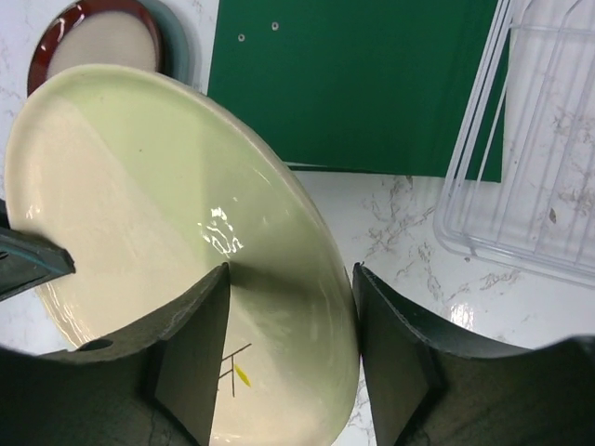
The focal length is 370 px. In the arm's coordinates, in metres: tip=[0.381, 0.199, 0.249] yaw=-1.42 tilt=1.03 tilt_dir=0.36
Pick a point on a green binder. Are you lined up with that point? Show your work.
Green binder: pixel (351, 85)
Where the gripper would land if lowered straight down: (291, 274)
Error right in the picture: about -0.002 m
Error up in the picture: about 0.177 m
Picture right, in the arm's axes = (cos(yaw), sin(yaw)) = (cos(-1.42), sin(-1.42)) = (0.150, -0.989)
Picture up, in the arm's axes = (-sin(yaw), cos(yaw)) = (0.989, 0.150)
Move = error right * picture right + error up * picture up = -0.002 * (0.150, -0.989) + 0.177 * (0.989, 0.150) = (0.175, 0.029) m
New position = tip + move = (0.381, 0.199) + (0.175, 0.029) = (0.556, 0.228) m
Distance to move = sqrt(0.175^2 + 0.029^2) = 0.177 m
Lined up (within 0.02 m)? 0.177 >= 0.02, so no
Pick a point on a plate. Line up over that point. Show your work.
Plate: pixel (133, 172)
Where the gripper would land if lowered straight down: (291, 274)
Error right in the picture: about -0.072 m
Error up in the picture: about 0.047 m
Picture right, in the arm's axes = (cos(yaw), sin(yaw)) = (cos(-1.42), sin(-1.42)) = (0.150, -0.989)
Picture up, in the arm's axes = (-sin(yaw), cos(yaw)) = (0.989, 0.150)
Move = error right * picture right + error up * picture up = -0.072 * (0.150, -0.989) + 0.047 * (0.989, 0.150) = (0.036, 0.078) m
New position = tip + move = (0.381, 0.199) + (0.036, 0.078) = (0.417, 0.277) m
Distance to move = sqrt(0.036^2 + 0.078^2) = 0.086 m
Lined up to begin with (within 0.02 m)? 0.086 >= 0.02, so no
